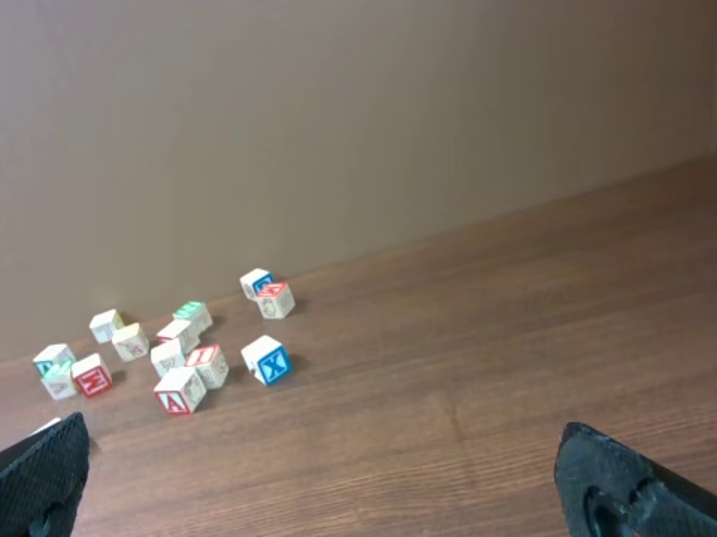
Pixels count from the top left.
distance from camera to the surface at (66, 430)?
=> approximately 8.4 centimeters
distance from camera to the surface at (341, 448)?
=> approximately 34.8 centimeters
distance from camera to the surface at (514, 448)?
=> approximately 31.2 centimeters
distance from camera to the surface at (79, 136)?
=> approximately 53.8 centimeters
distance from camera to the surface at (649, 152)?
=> approximately 63.3 centimeters
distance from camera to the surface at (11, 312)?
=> approximately 61.8 centimeters
